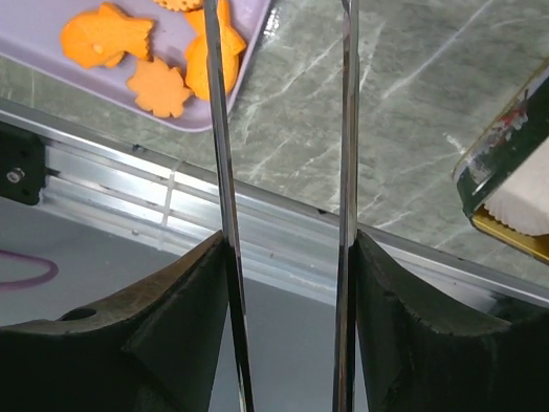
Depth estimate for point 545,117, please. 21.9cm
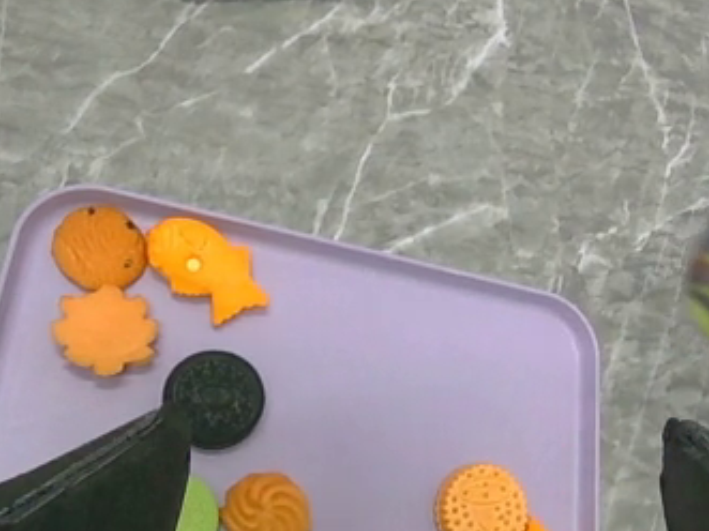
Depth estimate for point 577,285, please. 49.6cm
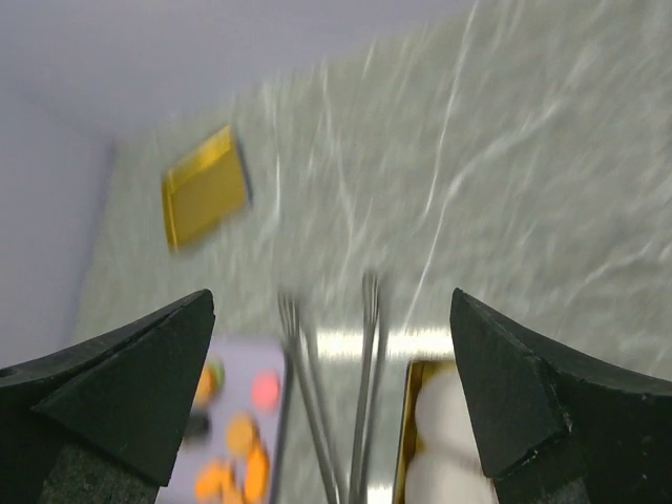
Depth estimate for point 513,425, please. 9.3cm
